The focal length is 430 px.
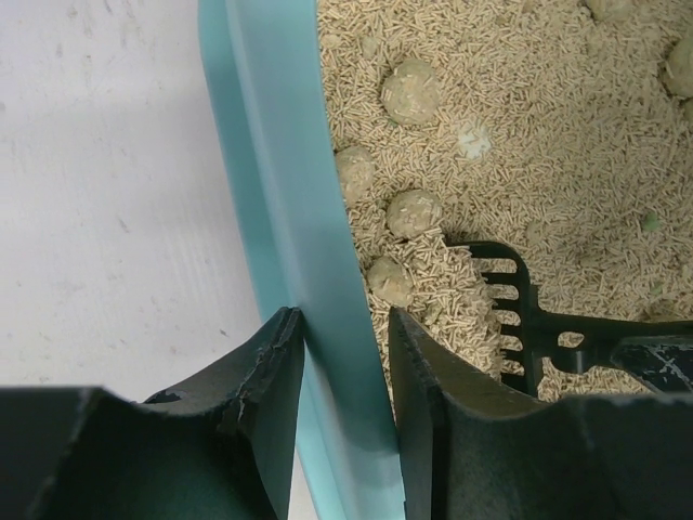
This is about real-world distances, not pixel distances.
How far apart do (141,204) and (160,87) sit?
69 millimetres

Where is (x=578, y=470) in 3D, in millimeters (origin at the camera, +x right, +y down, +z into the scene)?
(18, 16, 32)

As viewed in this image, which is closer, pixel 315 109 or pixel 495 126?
pixel 315 109

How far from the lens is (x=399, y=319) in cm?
12.9

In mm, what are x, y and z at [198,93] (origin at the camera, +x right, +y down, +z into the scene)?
(-87, -100, 247)

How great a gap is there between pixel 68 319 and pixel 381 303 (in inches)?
7.77

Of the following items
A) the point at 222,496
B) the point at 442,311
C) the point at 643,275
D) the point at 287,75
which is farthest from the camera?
the point at 643,275

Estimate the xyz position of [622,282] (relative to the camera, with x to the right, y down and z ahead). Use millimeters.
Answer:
(167, 11, 255)

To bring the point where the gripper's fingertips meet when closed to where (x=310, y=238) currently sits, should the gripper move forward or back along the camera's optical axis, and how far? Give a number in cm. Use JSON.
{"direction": "back", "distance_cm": 4.4}

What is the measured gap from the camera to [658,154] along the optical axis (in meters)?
0.25

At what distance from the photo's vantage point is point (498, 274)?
0.769 ft

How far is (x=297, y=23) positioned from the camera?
96 millimetres

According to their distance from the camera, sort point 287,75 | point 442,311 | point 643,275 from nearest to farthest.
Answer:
point 287,75 < point 442,311 < point 643,275

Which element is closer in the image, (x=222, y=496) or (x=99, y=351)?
(x=222, y=496)

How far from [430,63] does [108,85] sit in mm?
184

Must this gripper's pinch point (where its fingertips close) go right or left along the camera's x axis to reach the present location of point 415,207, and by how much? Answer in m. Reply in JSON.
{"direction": "right", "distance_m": 0.038}

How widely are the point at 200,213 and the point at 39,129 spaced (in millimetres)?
103

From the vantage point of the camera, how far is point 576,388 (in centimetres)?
26.2

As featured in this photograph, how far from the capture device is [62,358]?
0.881 ft

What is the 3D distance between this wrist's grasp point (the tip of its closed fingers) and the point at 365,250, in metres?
0.09

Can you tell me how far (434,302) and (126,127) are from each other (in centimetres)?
20.6

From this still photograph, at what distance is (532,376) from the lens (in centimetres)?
22.2

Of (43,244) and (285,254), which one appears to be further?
(43,244)

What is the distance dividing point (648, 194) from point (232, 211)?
0.25 meters

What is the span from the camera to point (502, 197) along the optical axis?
0.25 metres

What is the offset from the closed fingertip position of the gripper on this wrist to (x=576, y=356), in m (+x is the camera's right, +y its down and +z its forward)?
(0.104, 0.024, 0.042)

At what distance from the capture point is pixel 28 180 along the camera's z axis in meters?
0.25
